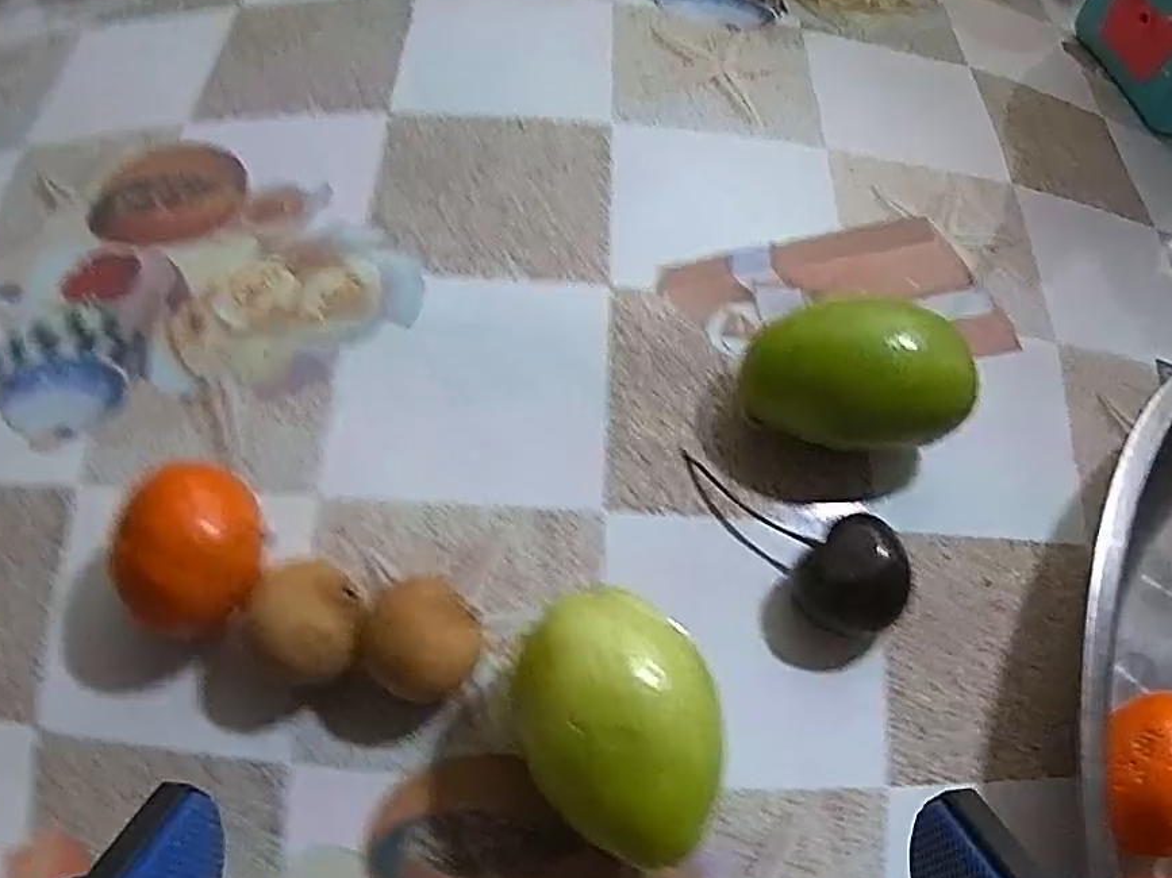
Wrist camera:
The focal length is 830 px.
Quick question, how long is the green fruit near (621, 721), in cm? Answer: About 5.2 centimetres.
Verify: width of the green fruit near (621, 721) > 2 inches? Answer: No.
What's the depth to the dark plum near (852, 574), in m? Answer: About 0.168 metres.
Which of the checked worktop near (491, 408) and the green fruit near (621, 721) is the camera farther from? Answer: The checked worktop.
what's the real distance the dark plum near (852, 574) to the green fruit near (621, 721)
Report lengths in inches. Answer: About 2.5 inches.
